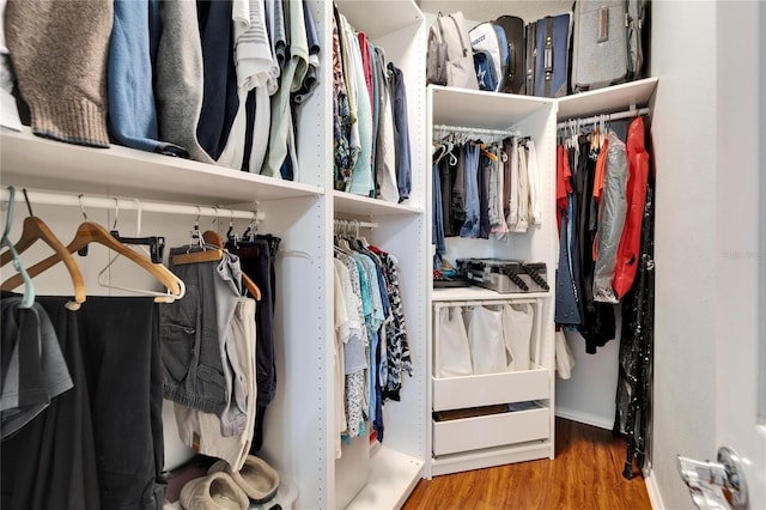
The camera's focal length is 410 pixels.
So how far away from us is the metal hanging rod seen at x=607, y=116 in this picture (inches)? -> 84.4 inches.
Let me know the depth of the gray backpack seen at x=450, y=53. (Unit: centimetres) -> 207.0 centimetres.
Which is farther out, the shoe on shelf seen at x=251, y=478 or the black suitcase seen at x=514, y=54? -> The black suitcase.
